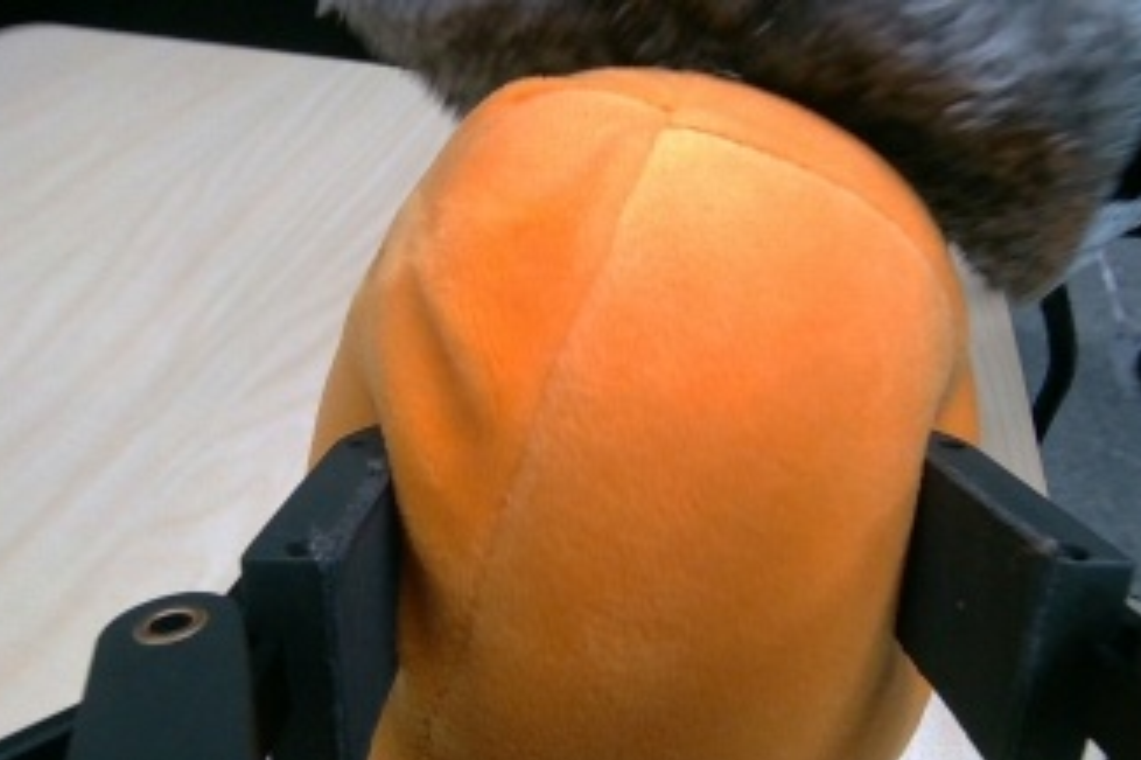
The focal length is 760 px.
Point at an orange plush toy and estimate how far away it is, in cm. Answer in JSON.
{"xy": [652, 365], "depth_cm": 7.4}
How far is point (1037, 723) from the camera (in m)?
0.071
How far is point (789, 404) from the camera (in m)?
0.075
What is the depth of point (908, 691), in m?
0.097
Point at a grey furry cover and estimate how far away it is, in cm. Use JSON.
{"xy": [995, 92], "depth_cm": 10.5}
